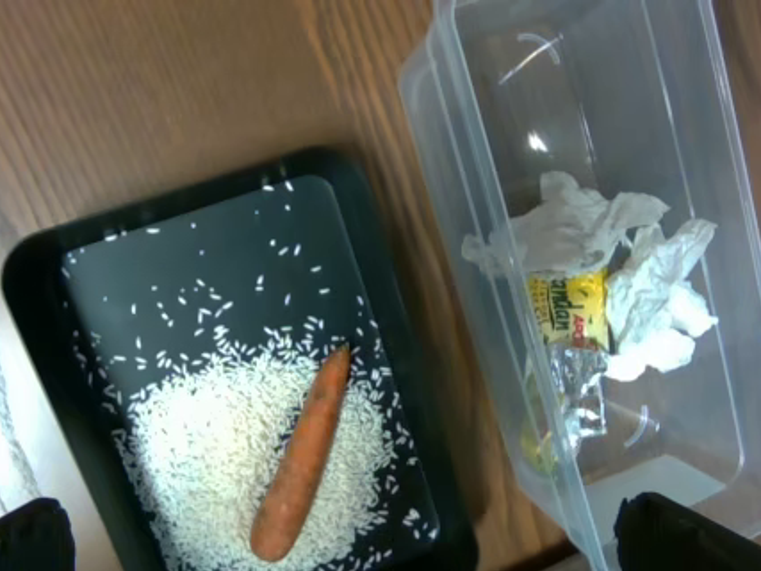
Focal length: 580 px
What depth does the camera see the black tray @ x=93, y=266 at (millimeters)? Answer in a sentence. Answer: The estimated depth of the black tray @ x=93, y=266 from the camera is 317 millimeters.
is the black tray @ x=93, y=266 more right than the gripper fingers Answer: nope
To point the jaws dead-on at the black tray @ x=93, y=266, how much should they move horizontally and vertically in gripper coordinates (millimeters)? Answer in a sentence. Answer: In the gripper's frame, pointing the fingers straight at the black tray @ x=93, y=266 calls for a shift of 136 millimeters left and 40 millimeters down.
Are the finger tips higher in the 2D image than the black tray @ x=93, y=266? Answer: Nope.
